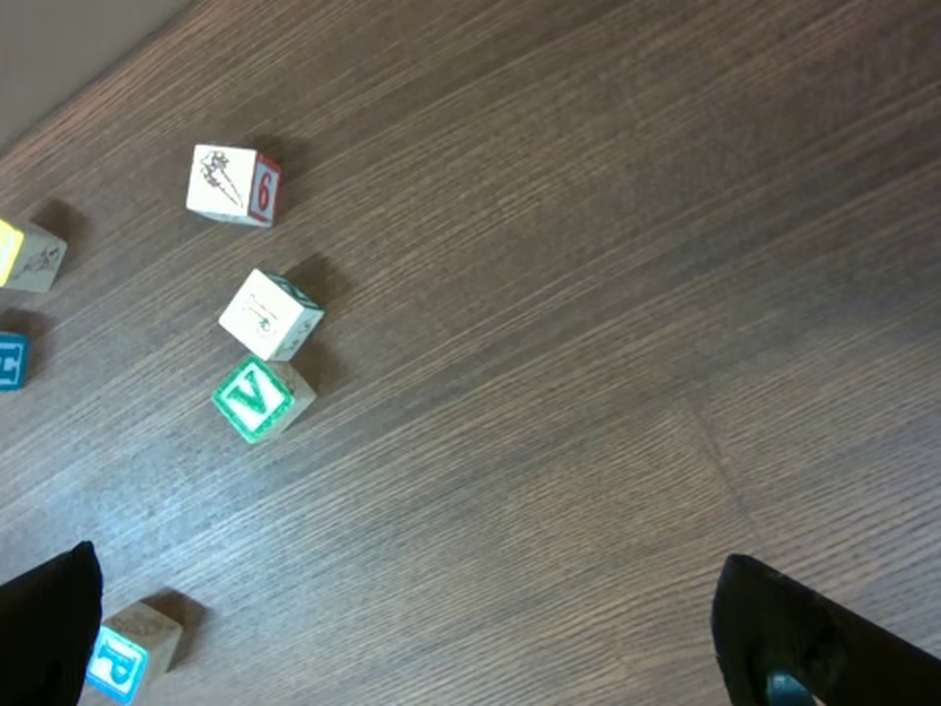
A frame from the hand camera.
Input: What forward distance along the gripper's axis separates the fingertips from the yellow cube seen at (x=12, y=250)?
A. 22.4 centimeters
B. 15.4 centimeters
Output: A
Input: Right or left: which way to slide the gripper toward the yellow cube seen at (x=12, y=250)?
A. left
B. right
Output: A
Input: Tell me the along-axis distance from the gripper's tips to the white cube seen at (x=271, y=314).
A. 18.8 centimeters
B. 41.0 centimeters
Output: A
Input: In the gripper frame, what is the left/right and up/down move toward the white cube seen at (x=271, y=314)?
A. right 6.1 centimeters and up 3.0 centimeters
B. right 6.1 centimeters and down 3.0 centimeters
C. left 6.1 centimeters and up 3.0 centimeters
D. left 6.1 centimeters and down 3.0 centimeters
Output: D
